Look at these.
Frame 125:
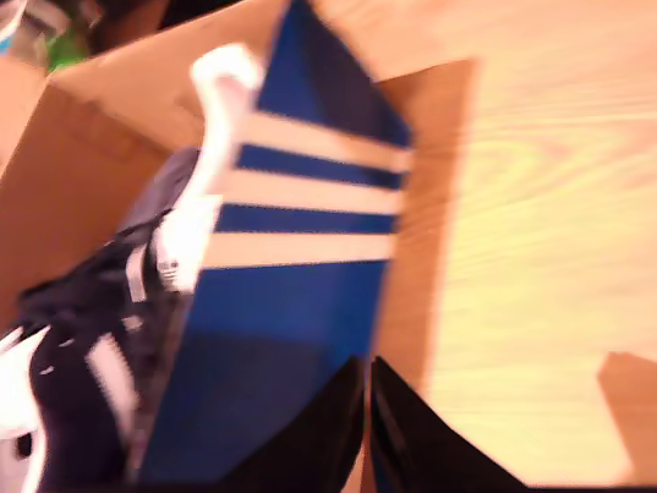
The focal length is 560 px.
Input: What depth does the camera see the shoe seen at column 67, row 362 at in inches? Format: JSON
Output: {"result_in": 9.0}
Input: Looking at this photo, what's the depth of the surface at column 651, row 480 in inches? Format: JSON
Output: {"result_in": 7.1}
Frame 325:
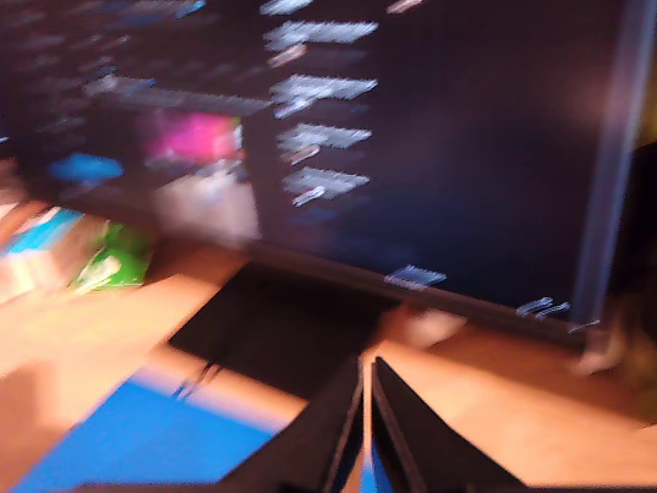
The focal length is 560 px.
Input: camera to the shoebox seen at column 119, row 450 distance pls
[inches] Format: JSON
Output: {"result_in": 12.4}
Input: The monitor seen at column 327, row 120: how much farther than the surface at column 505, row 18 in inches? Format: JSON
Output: {"result_in": 3.3}
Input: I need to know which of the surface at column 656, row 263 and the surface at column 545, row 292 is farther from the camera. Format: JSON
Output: {"result": "surface at column 656, row 263"}
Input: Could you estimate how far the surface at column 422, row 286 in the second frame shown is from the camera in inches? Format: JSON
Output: {"result_in": 13.9}
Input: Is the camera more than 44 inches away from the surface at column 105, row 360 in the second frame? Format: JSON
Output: {"result": false}
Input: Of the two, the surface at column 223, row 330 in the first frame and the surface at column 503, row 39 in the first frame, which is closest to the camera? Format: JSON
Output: {"result": "surface at column 223, row 330 in the first frame"}
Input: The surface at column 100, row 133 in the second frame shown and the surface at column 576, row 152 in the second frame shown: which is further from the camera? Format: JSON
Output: {"result": "surface at column 100, row 133 in the second frame shown"}
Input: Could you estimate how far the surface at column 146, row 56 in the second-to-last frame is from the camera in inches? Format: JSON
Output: {"result_in": 11.7}
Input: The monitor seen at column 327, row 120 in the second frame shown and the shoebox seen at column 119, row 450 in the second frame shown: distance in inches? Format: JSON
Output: {"result_in": 8.7}
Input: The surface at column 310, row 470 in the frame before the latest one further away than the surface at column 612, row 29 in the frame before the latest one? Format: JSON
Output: {"result": false}
